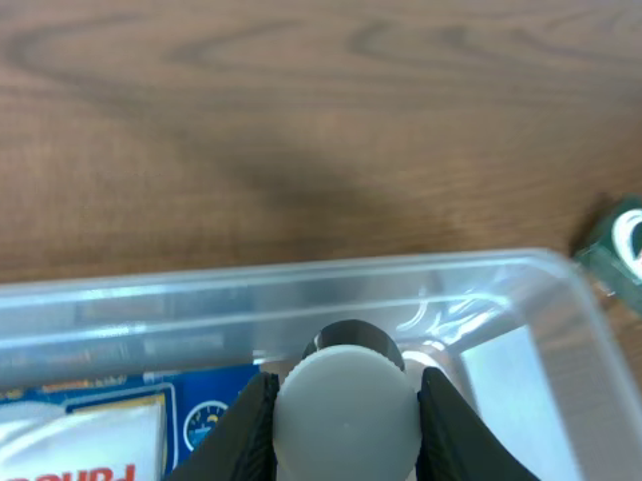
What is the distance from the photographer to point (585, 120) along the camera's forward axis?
35.7 cm

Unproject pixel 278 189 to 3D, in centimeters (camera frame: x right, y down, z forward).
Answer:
(-2.6, -3.2, 27.3)

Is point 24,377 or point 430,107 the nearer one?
point 24,377

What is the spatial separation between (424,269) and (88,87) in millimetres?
250

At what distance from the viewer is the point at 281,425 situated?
0.083m

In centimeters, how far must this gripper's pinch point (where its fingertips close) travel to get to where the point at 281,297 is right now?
6.9

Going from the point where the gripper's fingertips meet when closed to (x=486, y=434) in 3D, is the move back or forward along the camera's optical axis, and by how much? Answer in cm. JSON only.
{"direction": "back", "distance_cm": 3.1}

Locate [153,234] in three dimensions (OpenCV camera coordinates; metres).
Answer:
(-0.093, -0.003, 0.245)

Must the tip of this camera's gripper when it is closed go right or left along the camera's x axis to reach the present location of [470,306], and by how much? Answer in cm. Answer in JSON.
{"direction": "right", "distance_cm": 6.5}

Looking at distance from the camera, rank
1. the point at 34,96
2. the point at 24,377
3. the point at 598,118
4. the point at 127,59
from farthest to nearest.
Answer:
the point at 598,118 → the point at 127,59 → the point at 34,96 → the point at 24,377

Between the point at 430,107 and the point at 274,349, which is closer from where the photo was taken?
the point at 274,349

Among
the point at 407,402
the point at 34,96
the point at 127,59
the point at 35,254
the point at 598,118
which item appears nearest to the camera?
the point at 407,402

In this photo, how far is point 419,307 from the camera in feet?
0.620

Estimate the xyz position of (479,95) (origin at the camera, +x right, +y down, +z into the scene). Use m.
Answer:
(0.129, -0.118, 0.347)

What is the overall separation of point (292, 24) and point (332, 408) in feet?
1.089

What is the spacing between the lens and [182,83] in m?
0.297

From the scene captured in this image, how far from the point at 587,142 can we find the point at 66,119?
1.251 ft

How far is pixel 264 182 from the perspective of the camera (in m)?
0.273

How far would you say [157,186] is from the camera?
0.849 feet

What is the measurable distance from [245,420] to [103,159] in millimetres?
235

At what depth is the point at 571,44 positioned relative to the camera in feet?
1.330

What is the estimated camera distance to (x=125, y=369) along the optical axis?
0.191m

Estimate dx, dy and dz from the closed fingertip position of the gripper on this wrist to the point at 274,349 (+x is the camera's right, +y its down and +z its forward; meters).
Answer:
(-0.024, 0.018, 0.114)

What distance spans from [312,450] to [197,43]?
1.018ft

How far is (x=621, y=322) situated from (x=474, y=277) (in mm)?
176

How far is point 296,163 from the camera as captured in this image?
0.284 m
